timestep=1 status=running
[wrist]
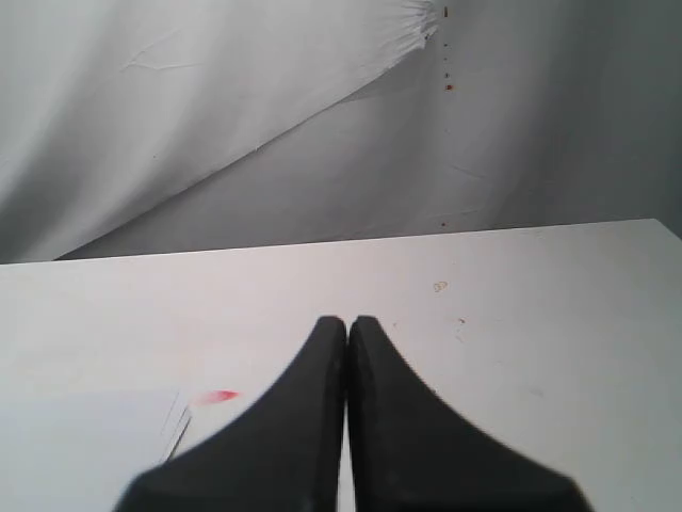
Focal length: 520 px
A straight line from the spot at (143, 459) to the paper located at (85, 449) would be 2.0 inches long.
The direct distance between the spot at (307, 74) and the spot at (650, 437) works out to 26.1 inches.
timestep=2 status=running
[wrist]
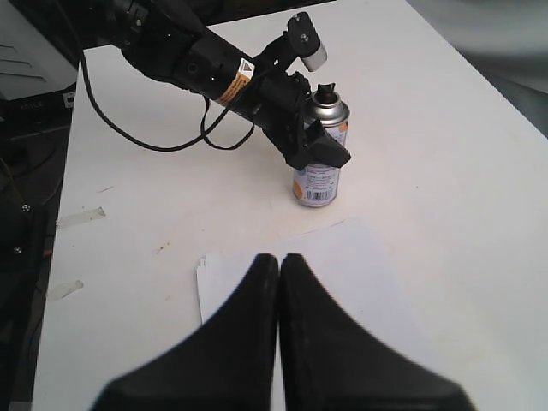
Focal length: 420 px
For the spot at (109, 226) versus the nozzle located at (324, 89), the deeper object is the spot at (109, 226).
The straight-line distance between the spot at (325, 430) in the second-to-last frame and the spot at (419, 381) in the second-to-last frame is 0.9 inches.
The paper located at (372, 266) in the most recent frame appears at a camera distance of 19.1 inches.
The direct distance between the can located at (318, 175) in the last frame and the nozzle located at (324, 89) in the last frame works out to 3.9 inches.
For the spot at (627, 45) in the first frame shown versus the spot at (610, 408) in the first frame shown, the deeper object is the spot at (627, 45) in the first frame shown.
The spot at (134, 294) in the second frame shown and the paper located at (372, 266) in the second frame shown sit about 10.9 inches from each other.
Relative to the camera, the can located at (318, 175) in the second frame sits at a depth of 19.5 inches.
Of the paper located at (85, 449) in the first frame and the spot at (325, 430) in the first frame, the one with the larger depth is the paper located at (85, 449) in the first frame.
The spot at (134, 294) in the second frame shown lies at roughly 19.5 inches from the camera.
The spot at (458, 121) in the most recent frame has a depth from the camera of 25.0 inches.
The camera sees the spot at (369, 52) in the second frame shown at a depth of 30.5 inches.
